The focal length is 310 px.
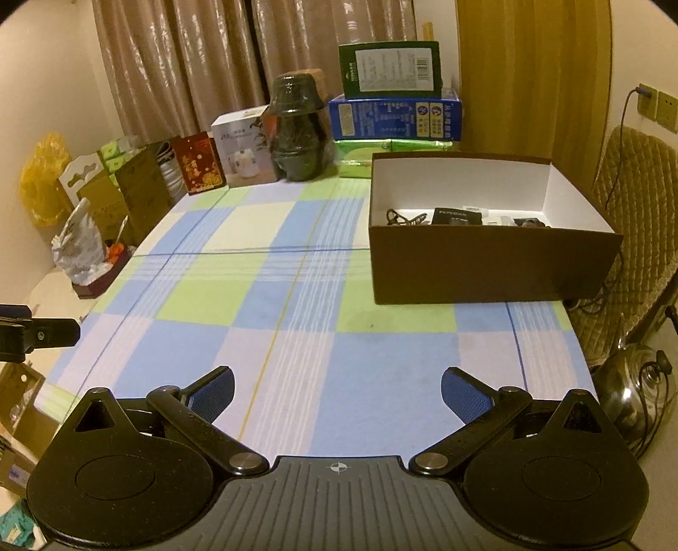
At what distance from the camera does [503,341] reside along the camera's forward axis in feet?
1.102

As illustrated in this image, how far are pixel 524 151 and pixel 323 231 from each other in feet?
2.177

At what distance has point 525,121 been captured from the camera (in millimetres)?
671

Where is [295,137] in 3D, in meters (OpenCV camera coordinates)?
(-0.093, -0.345, 0.641)

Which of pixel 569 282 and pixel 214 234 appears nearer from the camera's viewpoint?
pixel 569 282

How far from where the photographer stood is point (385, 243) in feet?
1.122

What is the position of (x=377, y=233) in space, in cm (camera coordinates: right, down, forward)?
(4.3, -6.4, 33.5)

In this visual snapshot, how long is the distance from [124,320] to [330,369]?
366 mm

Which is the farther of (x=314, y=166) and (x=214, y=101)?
(x=214, y=101)

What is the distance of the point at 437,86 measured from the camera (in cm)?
50.4

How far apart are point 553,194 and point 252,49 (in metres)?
1.552

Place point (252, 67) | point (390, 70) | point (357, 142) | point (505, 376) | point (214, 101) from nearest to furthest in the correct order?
point (505, 376), point (390, 70), point (357, 142), point (252, 67), point (214, 101)

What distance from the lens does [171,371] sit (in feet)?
1.190

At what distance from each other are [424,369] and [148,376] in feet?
1.146

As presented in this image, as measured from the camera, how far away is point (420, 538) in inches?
1.46

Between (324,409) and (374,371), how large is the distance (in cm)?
6.8

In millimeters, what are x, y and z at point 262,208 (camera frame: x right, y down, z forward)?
(-160, -181, 652)

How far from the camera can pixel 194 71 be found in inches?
50.60

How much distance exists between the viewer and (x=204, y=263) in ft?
1.759

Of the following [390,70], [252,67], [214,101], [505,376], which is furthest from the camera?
[214,101]

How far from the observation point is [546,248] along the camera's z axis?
31.2 centimetres

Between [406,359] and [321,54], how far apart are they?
1564 millimetres

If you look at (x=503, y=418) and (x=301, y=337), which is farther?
(x=301, y=337)
